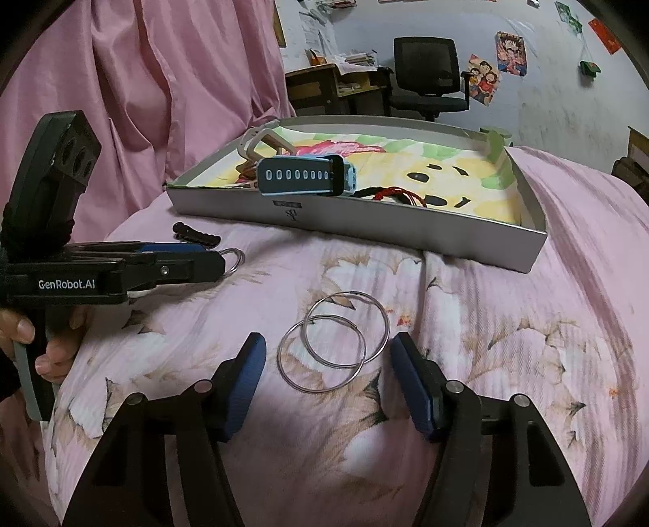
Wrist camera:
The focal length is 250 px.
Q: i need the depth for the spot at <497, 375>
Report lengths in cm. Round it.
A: Around 8 cm.
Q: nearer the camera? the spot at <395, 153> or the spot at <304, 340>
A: The spot at <304, 340> is nearer the lens.
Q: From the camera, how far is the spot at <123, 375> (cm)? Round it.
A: Close to 9 cm.
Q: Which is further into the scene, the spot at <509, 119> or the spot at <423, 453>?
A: The spot at <509, 119> lies farther out.
